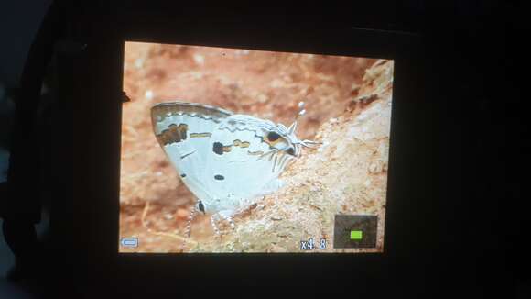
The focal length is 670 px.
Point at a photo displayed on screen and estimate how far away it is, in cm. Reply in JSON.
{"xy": [252, 152], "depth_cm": 15.3}
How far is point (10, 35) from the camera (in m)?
0.157
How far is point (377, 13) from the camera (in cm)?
16.4
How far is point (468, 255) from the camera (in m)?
0.170
